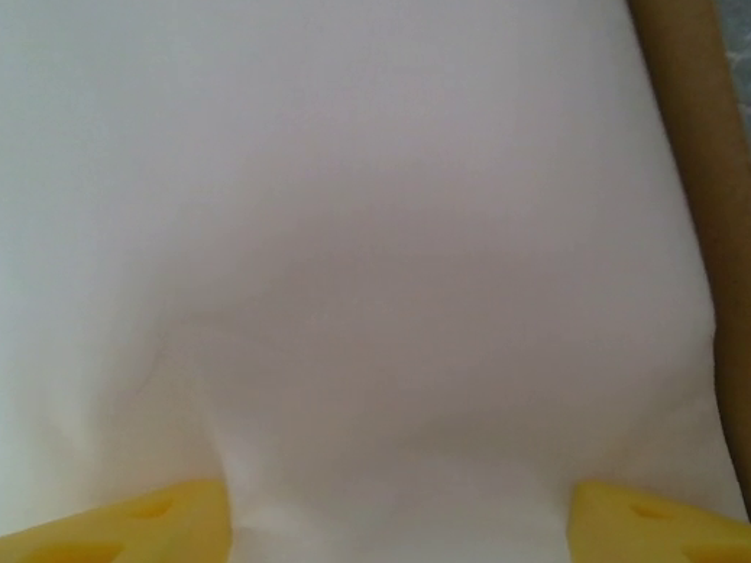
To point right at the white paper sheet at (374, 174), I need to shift zero centimetres left and five centimetres up.
